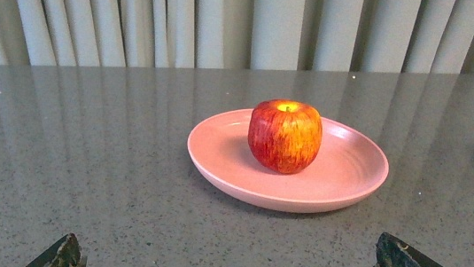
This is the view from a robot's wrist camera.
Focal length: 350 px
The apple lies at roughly 31.7cm from the camera.
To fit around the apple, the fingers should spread 6.9cm.
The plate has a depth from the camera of 35.4cm.
